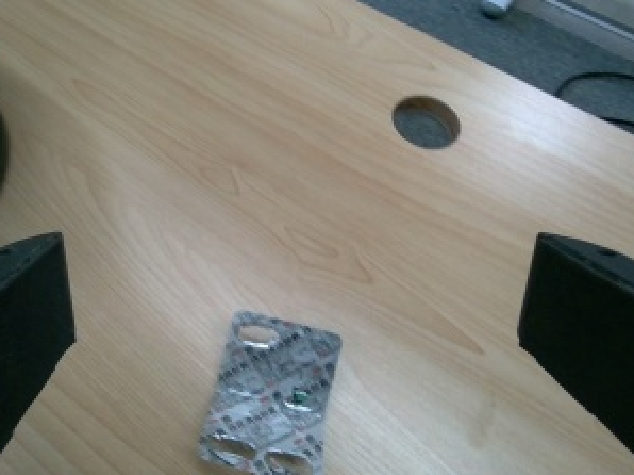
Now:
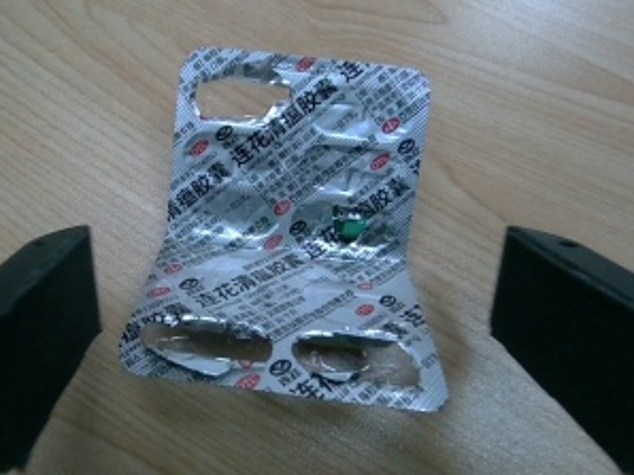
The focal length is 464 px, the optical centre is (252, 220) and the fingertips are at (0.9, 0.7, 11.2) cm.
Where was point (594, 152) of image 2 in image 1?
[430, 368]
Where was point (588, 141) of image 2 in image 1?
[428, 362]
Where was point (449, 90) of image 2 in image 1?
[364, 325]
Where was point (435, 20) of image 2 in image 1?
[365, 279]
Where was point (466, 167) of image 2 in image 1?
[365, 369]
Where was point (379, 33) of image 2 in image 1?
[335, 285]
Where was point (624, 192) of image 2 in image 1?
[440, 393]
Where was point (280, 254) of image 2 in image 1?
[266, 406]
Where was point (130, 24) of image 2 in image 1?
[208, 264]
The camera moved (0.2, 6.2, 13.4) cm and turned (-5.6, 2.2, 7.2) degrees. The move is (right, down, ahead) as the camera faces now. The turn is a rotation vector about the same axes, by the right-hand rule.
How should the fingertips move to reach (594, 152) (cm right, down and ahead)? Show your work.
Match in image 1: (430, 368)
Lens distortion: small
Without the rotation = (430, 368) rotated by (5.6, -2.2, -7.2) degrees = (420, 297)
Parallax in x = 420 − 594 = -174 px
Pixels from centre = 420 − 252 = 168 px
Depth = (focal length × move right − pixels from centre × move ahead) / parallax = (464 × 0.2 − 168 × 13.4) / (-174) = (92.8 − 2251.2) / (-174) = -2158.4 / (-174) = 12.4 cm
Right of the camera = (x − centre x) × depth / focal length = (594 − 252) × 12.4 / 464 = 9.1 cm
Down from the camera = (y − centre y) × depth / focal length = (152 − 220) × 12.4 / 464 = -1.8 cm
From the fingertips = (right, down, depth) − fingertips = (9.1, -1.8, 12.4) − (0.9, 0.7, 11.2) = (8.2, -2.5, 1.2) cm
Between the fingers? no
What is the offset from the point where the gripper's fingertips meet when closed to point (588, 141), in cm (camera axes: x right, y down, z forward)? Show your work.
Match in image 1: (428, 362)
Lens distortion: small
Without the rotation = (428, 362) rotated by (5.6, -2.2, -7.2) degrees = (417, 291)
Parallax in x = 417 − 588 = -171 px
Pixels from centre = 417 − 252 = 165 px
Depth = (focal length × move right − pixels from centre × move ahead) / parallax = (464 × 0.2 − 165 × 13.4) / (-171) = (92.8 − 2211) / (-171) = -2118.2 / (-171) = 12.4 cm
Right of the camera = (x − centre x) × depth / focal length = (588 − 252) × 12.4 / 464 = 9.0 cm
Down from the camera = (y − centre y) × depth / focal length = (141 − 220) × 12.4 / 464 = -2.1 cm
From the fingertips = (right, down, depth) − fingertips = (9.0, -2.1, 12.4) − (0.9, 0.7, 11.2) = (8.1, -2.8, 1.2) cm
Between the fingers? no
